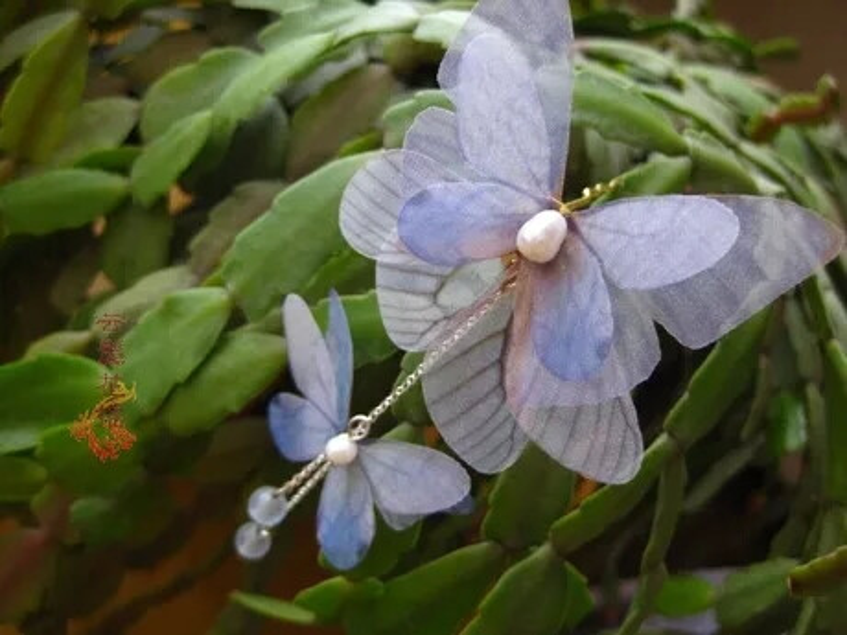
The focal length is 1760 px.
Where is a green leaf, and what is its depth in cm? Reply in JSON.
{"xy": [290, 240], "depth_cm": 20.8}
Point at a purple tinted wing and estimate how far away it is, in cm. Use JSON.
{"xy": [746, 269], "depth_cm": 18.0}
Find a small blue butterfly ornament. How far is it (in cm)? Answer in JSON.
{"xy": [339, 451], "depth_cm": 20.0}
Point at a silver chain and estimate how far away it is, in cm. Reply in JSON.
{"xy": [383, 405], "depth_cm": 19.8}
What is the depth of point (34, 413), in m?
0.21
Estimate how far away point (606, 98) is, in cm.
21.0
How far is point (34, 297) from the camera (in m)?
0.24
